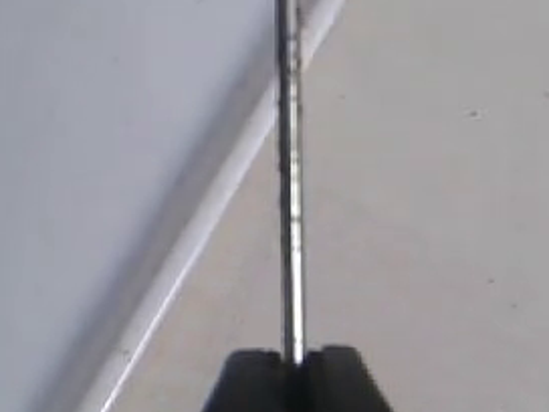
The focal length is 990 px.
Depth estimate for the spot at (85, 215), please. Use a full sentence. The depth of the spot at (85, 215) is 10.8 inches.
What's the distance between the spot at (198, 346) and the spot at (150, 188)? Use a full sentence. Between the spot at (198, 346) and the spot at (150, 188), the distance is 1.8 inches.
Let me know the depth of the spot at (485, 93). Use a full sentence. The distance from the camera to the spot at (485, 93) is 10.7 inches.
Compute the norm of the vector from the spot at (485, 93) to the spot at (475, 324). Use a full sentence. A straight line from the spot at (485, 93) to the spot at (475, 324) would be 2.5 inches long.
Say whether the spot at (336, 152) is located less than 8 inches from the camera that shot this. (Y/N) N
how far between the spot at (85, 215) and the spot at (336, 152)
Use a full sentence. The spot at (85, 215) and the spot at (336, 152) sit about 2.8 inches from each other.
